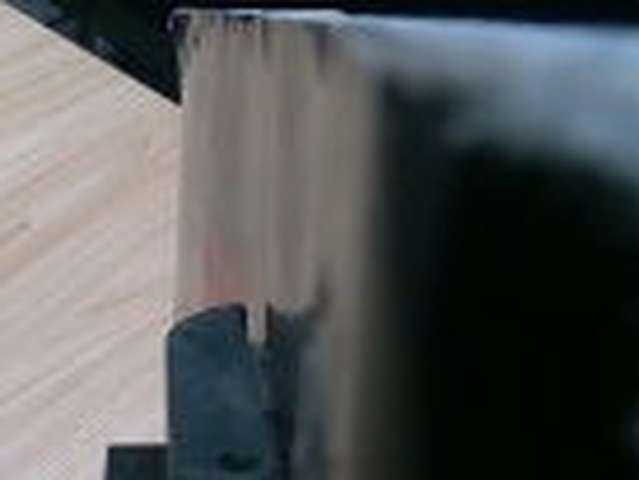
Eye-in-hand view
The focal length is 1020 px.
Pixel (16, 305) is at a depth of 0.43 m.
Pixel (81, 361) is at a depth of 0.41 m.
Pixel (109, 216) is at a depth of 0.49 m.
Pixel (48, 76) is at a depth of 0.56 m.
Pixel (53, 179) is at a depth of 0.50 m.
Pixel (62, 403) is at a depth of 0.40 m.
